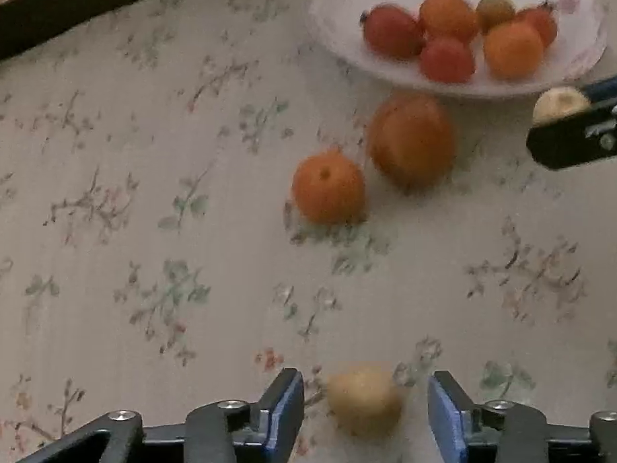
Query: Is a small leftward camera yaw a good way to centre the white floral plate at column 572, row 14?
Options: yes | no
Result: no
Query: Turn the picture a full 360 degrees. Is the bigger brownish-orange fruit at column 412, row 138 now to the left or right of the tan round fruit at column 560, row 103?
Options: right | left
Result: left
Query: If a spotlight sweeping sideways lit the tan round fruit at column 560, row 103 first and then the bigger brownish-orange fruit at column 412, row 138, which way was it moving, left or right?
Options: left | right
Result: left
